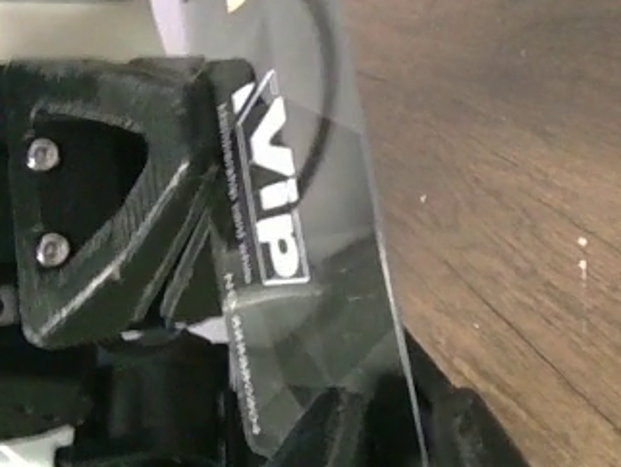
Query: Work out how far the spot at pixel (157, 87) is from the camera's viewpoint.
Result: approx. 13.1 cm
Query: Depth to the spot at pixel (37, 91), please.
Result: approx. 16.9 cm
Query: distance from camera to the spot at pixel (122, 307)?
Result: approx. 16.6 cm
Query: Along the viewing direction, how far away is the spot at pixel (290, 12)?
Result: approx. 9.8 cm
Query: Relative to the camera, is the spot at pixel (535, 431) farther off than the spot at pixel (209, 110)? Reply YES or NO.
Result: YES
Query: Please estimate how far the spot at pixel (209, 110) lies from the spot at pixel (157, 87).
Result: approx. 1.3 cm
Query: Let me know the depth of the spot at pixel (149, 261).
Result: approx. 15.0 cm
